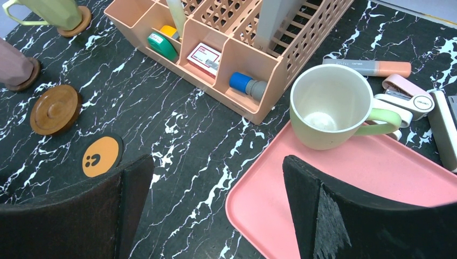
**Check: the matte pink rectangular tray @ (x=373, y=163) lies to the left of the end effector? Reply YES or NO.**
NO

**Is the orange desk organizer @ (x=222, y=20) positioned less than 7.6 inches from the arm's fingertips? Reply YES or NO.**
NO

**How far is the smooth olive green mug @ (x=332, y=108) from the end of the gripper fingers in inches? Roughly is fine. Just the number.**
9

**gripper pushed 7 inches where it points... still short of the matte pink rectangular tray? Reply YES or NO.**
NO

